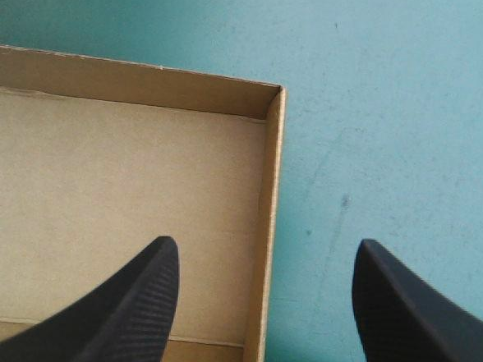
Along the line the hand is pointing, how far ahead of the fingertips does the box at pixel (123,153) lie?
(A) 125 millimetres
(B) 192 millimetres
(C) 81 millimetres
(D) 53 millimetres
(B)

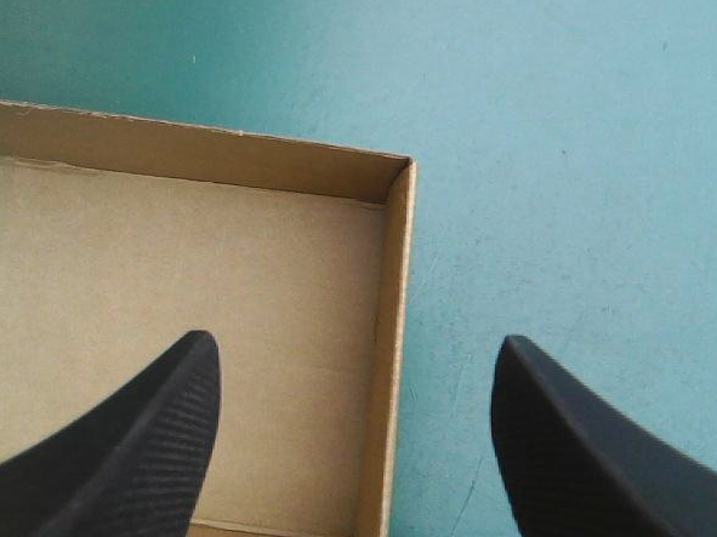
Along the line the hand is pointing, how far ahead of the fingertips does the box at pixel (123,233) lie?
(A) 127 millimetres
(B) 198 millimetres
(B)

